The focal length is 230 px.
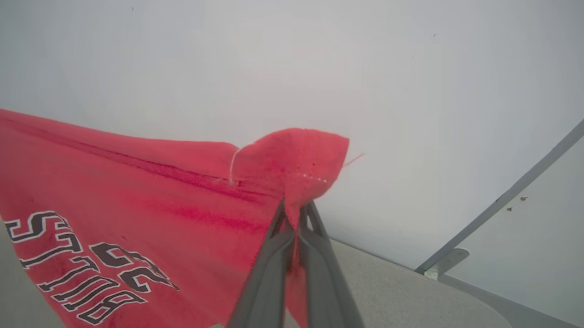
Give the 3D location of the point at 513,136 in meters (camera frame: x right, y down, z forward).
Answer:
(0.372, -0.044, 0.362)

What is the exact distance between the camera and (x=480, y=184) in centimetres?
43.8

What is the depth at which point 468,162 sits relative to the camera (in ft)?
1.372

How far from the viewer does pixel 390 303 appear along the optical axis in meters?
0.385

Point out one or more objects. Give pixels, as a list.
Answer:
- garment (296, 155)

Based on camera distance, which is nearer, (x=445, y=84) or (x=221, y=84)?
(x=445, y=84)

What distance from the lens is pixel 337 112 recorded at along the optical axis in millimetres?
438

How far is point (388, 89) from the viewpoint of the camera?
0.379m

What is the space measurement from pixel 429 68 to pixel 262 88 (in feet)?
0.961

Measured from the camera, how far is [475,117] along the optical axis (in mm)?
364

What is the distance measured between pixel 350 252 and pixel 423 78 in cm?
34.4

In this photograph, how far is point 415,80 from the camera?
359 mm

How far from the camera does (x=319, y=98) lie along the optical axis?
431 millimetres

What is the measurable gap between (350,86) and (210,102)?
321mm

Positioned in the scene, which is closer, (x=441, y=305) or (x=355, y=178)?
(x=441, y=305)

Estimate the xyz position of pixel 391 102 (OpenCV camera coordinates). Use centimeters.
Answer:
(17.7, -10.6, 39.3)

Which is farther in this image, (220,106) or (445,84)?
(220,106)

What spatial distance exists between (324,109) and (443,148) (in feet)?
0.774
